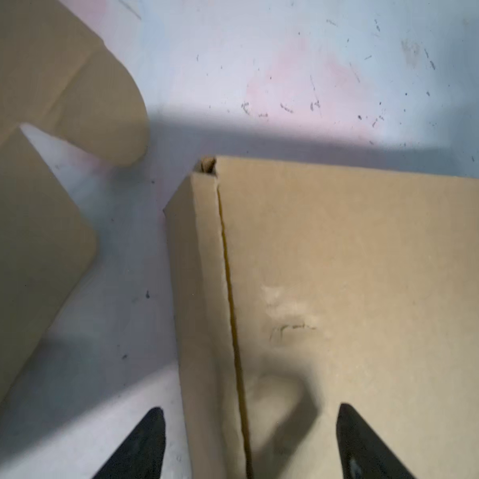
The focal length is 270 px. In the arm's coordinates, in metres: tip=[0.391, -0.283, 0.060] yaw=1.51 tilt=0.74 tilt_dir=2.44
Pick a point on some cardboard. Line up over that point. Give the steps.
Cardboard: at (356, 296)
Where the gripper would land: (246, 417)
Gap right in the picture ≈ 0.053 m
Gap up in the picture ≈ 0.038 m
Picture right, in the arm's axes = (cos(yaw), sin(yaw)) = (cos(1.51), sin(1.51)) = (0.061, 0.998)
Picture up, in the arm's axes = (-sin(yaw), cos(yaw)) = (-0.998, 0.061)
Move = gap right × picture right + gap up × picture up = 0.053 × (0.061, 0.998) + 0.038 × (-0.998, 0.061) = (-0.035, 0.055) m
New position = tip + move = (0.391, -0.283) + (-0.035, 0.055) = (0.356, -0.228) m
Length of the move = √((-0.035)² + 0.055²) = 0.065 m
Already lined up (within 0.02 m)? 0.065 ≥ 0.02, so no
